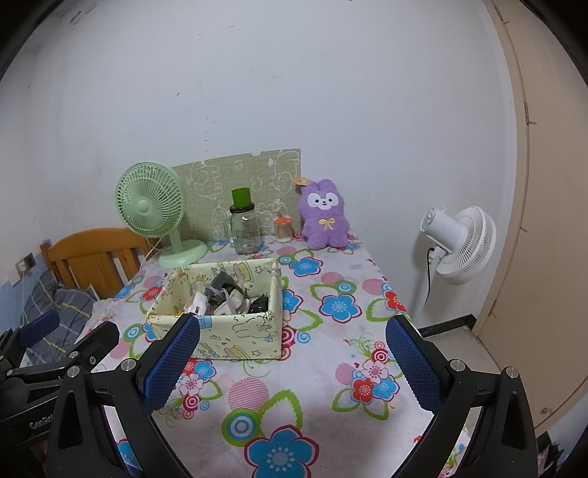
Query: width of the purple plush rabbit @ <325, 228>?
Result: about 4.8 inches
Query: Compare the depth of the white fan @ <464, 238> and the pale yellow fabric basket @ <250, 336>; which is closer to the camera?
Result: the pale yellow fabric basket
